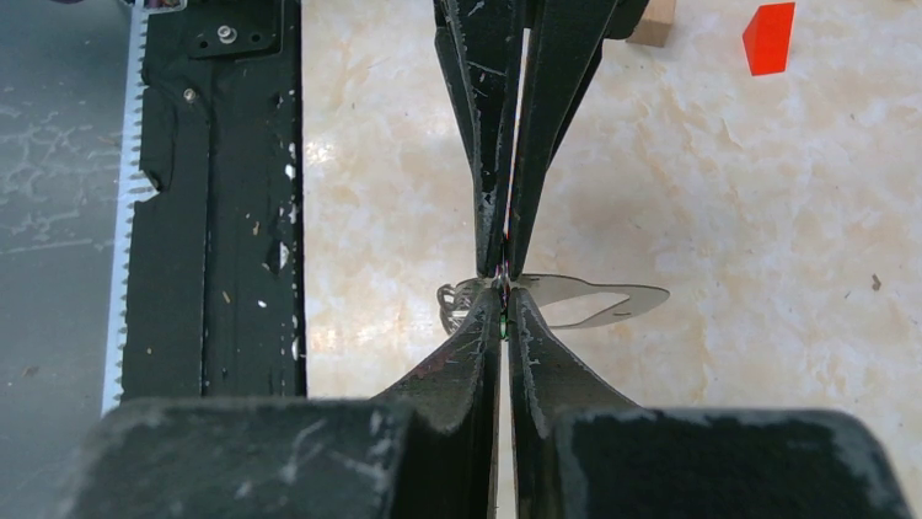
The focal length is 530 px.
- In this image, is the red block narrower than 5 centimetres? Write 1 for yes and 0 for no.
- 1
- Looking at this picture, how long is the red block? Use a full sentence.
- In real life, the red block is about 4.7 centimetres long.
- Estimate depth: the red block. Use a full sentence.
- The camera depth at the red block is 37.6 centimetres.
